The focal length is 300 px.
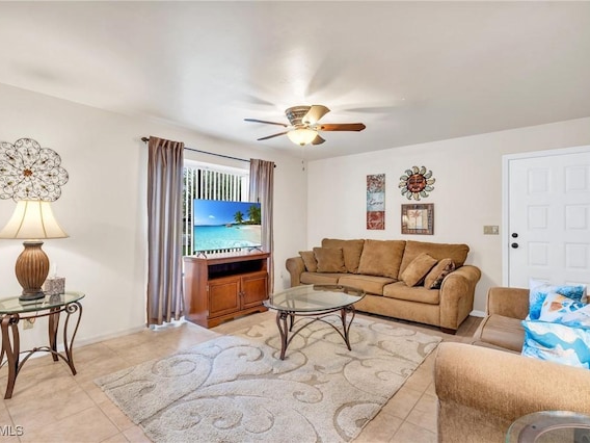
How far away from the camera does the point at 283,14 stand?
1.70 meters

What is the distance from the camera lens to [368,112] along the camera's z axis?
3.25 metres

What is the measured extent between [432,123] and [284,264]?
3.09 metres

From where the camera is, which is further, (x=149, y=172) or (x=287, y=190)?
(x=287, y=190)

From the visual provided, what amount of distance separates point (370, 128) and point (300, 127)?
4.16 ft

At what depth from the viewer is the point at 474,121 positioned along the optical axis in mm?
3567

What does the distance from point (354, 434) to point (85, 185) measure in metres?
3.15

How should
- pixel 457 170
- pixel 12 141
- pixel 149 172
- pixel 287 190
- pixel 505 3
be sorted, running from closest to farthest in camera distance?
pixel 505 3
pixel 12 141
pixel 149 172
pixel 457 170
pixel 287 190

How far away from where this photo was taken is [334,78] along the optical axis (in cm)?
245

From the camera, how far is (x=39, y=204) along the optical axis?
93.0 inches

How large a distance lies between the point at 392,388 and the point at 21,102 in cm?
385

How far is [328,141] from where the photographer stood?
444cm

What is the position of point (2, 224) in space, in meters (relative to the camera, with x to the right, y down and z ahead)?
(-2.50, 0.02, 2.50)

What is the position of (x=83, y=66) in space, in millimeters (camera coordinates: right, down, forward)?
(-1594, -1169, 2229)

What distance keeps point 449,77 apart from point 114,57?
8.36 ft

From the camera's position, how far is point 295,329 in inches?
134

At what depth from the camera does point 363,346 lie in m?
2.98

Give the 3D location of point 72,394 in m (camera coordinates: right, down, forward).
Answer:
(-1.59, 1.23, 2.10)

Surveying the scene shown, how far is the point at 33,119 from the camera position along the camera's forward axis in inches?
104

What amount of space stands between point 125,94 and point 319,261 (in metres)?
3.32

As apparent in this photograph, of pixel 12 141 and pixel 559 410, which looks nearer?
pixel 559 410

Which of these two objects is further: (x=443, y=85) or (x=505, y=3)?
(x=443, y=85)

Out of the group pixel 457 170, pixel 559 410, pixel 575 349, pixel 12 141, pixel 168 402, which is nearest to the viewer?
pixel 559 410
